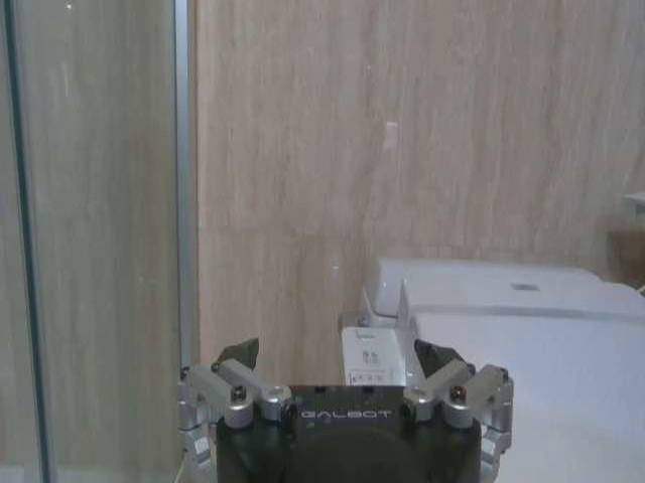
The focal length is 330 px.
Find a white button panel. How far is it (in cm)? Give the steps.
Location: (375, 360)
Endpoints: (343, 356), (403, 356)
Size in pixels = 403 − 343 = 60 px
Real size ≈ 9.0 cm
Distance from the camera = focal length × real size / size in pixels = 330 × 9.0 / 60 = 49.5 cm
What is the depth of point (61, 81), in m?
0.66
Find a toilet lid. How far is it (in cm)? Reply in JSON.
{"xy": [544, 343], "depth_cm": 39.9}
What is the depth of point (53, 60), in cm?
65.5
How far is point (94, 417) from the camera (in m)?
0.71
